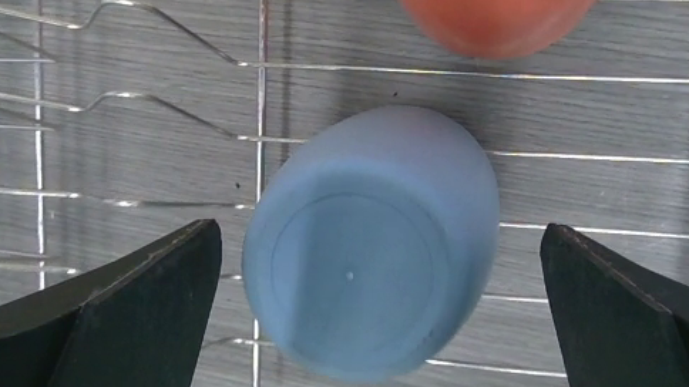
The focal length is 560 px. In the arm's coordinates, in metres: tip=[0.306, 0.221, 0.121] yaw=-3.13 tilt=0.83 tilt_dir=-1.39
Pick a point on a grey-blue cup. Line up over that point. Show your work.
Grey-blue cup: at (358, 256)
Going straight down, the gripper lands at: (377, 237)
Gap right in the picture ≈ 0.002 m
Gap up in the picture ≈ 0.000 m
Picture right, in the arm's axes = (cos(yaw), sin(yaw)) = (cos(-3.13), sin(-3.13)) = (-1.000, -0.012)
Picture up, in the arm's axes = (-sin(yaw), cos(yaw)) = (0.012, -1.000)
Move = gap right × picture right + gap up × picture up = 0.002 × (-1.000, -0.012) + 0.000 × (0.012, -1.000) = (-0.002, 0.000) m
Target = tip + move = (0.306, 0.221) + (-0.002, 0.000) = (0.304, 0.221) m
Distance to move = √((-0.002)² + 0.000²) = 0.002 m
Lined up already (within 0.02 m)? 0.002 < 0.02, so yes
